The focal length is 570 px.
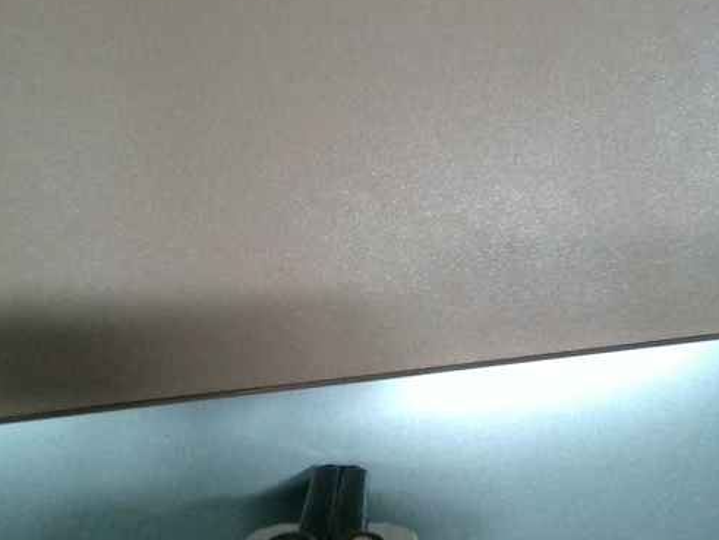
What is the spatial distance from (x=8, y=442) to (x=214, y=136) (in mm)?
102

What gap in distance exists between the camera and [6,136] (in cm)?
16.2

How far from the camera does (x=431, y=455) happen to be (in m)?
0.165

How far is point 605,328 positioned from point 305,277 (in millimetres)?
95

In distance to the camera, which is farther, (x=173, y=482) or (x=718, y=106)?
(x=718, y=106)

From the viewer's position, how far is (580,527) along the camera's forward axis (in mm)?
168

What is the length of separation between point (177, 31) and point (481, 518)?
0.552ft

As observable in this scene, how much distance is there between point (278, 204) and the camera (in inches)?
6.62

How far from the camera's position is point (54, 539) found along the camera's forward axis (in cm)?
15.5

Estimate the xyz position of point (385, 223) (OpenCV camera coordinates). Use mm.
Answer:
(8, -14, 171)

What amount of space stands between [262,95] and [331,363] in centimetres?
8.1

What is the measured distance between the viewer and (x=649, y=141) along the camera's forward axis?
178 millimetres

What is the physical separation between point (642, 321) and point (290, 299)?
0.111 metres

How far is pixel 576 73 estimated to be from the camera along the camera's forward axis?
176 mm

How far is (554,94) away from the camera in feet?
0.577

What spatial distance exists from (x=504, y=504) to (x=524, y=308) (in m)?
0.059

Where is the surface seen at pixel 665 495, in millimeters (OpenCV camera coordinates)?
(96, 70, 171)

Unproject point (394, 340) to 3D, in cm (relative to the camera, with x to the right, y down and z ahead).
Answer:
(1.1, 2.1, 17.0)

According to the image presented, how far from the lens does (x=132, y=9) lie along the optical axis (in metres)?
0.166
